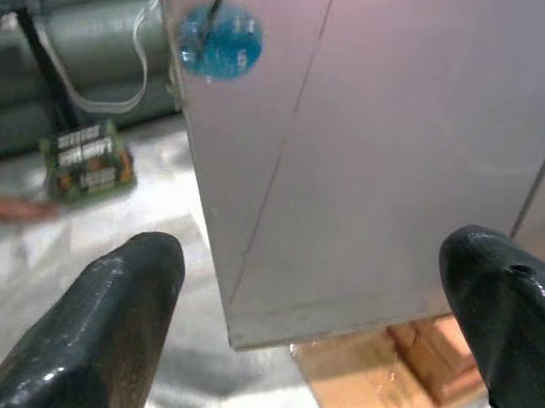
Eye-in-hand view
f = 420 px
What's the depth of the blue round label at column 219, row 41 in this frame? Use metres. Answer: Roughly 0.321 metres.
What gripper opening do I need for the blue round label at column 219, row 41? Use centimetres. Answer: Maybe 6.4 centimetres.
